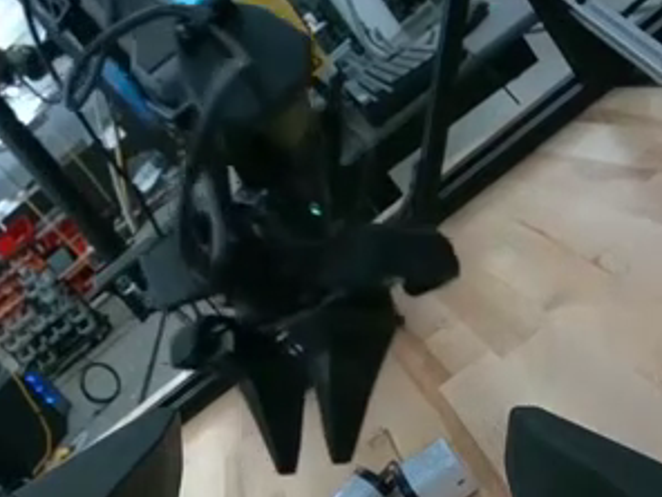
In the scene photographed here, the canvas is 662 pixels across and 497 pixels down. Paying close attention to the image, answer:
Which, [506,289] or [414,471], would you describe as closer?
[414,471]

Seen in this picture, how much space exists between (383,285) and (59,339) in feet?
13.243

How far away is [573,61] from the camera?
751 mm

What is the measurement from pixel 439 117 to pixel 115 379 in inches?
148.76

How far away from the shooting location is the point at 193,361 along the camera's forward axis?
0.424 meters

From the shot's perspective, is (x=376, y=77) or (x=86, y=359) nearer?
(x=376, y=77)

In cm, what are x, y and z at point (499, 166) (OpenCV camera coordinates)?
(17.0, -8.1, 75.8)

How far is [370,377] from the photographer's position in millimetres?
373

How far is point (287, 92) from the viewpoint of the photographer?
0.344 metres

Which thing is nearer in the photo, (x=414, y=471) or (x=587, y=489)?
(x=587, y=489)

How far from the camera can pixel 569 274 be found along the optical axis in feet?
1.649

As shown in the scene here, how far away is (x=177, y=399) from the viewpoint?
31.12 inches

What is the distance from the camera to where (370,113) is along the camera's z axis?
1.075 meters

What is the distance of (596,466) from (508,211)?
0.599m

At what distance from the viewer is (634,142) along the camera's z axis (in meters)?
0.615

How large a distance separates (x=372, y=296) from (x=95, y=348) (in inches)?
159.17

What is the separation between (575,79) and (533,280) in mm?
338

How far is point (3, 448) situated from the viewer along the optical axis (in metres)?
3.917

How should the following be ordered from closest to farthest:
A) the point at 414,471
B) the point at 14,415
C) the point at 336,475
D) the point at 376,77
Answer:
the point at 414,471 < the point at 336,475 < the point at 376,77 < the point at 14,415

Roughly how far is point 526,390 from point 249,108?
22.7cm

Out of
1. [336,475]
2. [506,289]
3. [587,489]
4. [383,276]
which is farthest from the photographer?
[506,289]

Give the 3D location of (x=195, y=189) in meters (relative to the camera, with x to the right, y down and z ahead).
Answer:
(-0.065, -0.028, 0.348)

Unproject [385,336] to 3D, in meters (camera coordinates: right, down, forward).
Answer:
(0.028, 0.047, 0.380)
